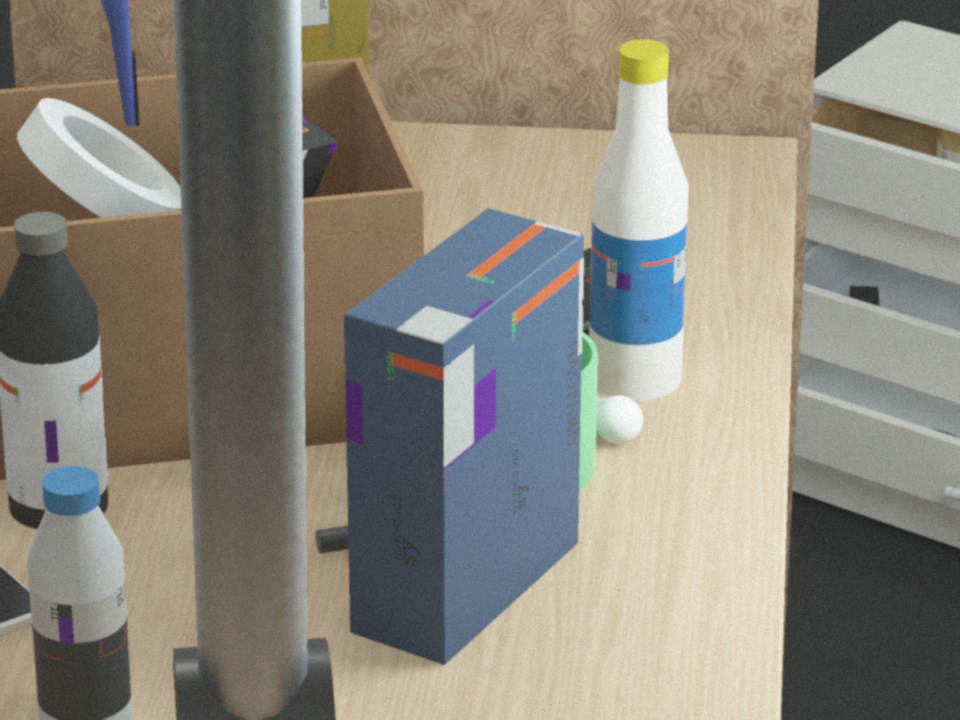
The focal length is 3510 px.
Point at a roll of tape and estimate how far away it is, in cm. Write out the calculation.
Position in the image: (96, 162)
Edge pixels: (29, 118), (161, 211)
Size in the image = √((161 − 29)² + (211 − 118)²) = 161 px
True size ≈ 10.0 cm
Distance from the camera = focal length × true size / size in the image = 3510 × 10.0 / 161 = 218.0 cm
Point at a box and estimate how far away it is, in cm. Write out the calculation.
Position in the image: (463, 432)
Edge pixels: (457, 653), (465, 225)
Size in the image = √((465 − 457)² + (653 − 225)²) = 428 px
True size ≈ 24.2 cm
Distance from the camera = focal length × true size / size in the image = 3510 × 24.2 / 428 = 198.5 cm
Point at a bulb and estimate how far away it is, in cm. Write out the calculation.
Position in the image: (618, 419)
Edge pixels: (619, 396), (619, 443)
Size in the image = 443 − 396 = 47 px
True size ≈ 2.9 cm
Distance from the camera = focal length × true size / size in the image = 3510 × 2.9 / 47 = 216.6 cm
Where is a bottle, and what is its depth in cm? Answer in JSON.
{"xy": [48, 369], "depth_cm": 205.0}
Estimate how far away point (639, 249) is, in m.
2.19
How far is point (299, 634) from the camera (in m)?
1.61
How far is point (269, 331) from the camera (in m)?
1.48
